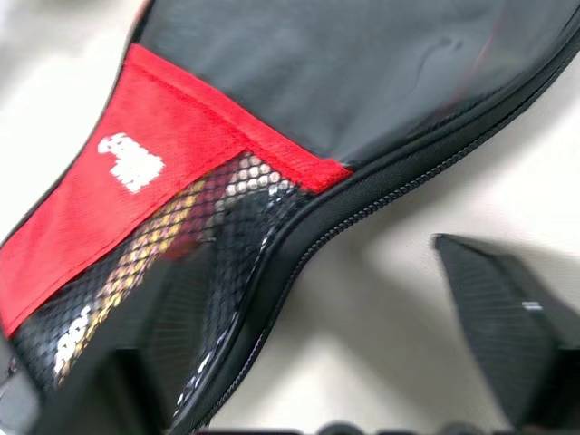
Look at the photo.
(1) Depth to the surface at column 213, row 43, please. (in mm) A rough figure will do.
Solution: 142 millimetres
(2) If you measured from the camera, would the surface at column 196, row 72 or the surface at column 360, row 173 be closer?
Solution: The surface at column 360, row 173
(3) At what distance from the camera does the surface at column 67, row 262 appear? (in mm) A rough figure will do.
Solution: 128 millimetres
